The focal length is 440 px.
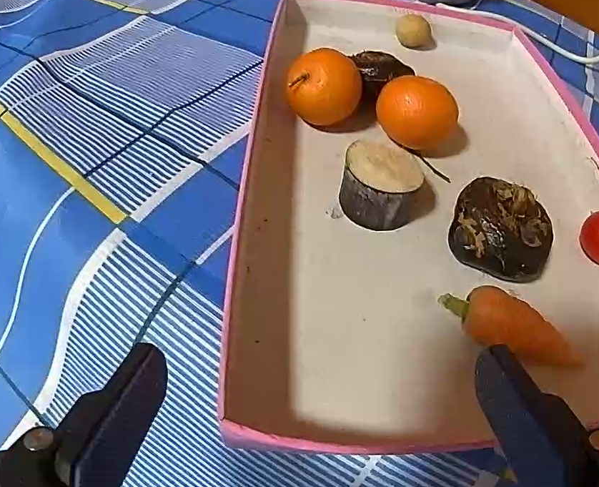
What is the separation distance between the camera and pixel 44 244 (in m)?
0.176

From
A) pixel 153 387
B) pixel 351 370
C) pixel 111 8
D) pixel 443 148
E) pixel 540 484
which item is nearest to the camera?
pixel 540 484

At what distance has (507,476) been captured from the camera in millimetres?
125

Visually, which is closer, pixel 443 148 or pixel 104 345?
pixel 104 345

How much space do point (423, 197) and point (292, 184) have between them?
6.1 centimetres

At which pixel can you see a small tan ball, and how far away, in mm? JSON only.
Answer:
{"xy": [414, 29], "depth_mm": 278}

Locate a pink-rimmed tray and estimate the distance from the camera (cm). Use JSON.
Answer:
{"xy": [251, 171], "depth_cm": 16.3}

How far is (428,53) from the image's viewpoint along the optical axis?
0.288 metres

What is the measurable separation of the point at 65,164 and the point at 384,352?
17.2cm

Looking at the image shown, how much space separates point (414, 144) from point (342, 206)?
0.171 feet

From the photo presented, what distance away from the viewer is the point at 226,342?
0.380ft

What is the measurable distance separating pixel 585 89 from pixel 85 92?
1.243 ft

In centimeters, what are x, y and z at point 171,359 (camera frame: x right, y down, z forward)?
(-4.6, 4.2, 15.0)

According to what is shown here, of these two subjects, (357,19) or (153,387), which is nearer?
(153,387)

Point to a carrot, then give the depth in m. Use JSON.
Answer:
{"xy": [512, 326], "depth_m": 0.139}

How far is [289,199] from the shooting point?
0.191 m

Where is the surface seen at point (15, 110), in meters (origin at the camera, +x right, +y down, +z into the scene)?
(-0.173, -0.078, 0.217)

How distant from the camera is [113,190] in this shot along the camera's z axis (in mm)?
187

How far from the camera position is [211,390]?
14.5 centimetres

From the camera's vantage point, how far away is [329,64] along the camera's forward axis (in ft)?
0.650

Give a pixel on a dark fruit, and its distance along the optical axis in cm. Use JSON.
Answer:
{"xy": [381, 64], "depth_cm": 22.0}
